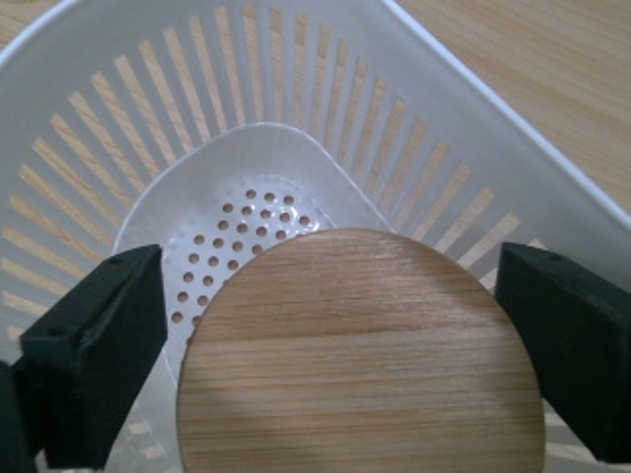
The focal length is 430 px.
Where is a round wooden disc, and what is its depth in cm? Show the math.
Position in the image: (357, 371)
Endpoints: (188, 350), (525, 352)
Apparent size = √((525 − 188)² + (352 − 350)²) = 337 px
Physical size ≈ 6.2 cm
Distance = focal length × physical size ÷ apparent size = 430 × 6.2 ÷ 337 = 7.9 cm
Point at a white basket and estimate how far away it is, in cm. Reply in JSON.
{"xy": [160, 115], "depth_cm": 14.3}
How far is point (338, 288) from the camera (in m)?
0.086
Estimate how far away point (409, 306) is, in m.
0.085
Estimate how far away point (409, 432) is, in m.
0.076
